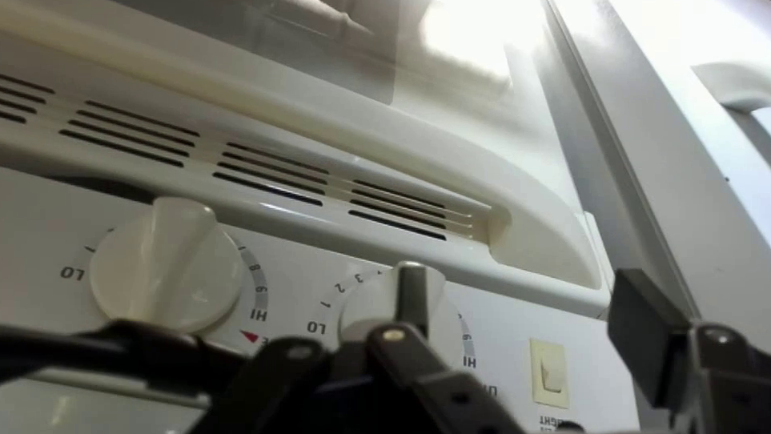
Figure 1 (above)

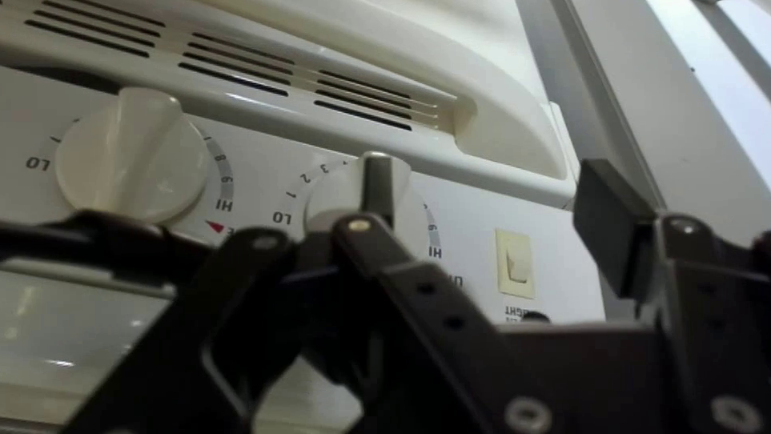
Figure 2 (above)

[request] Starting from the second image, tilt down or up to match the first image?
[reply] up
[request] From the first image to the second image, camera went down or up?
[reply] down
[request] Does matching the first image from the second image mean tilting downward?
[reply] no
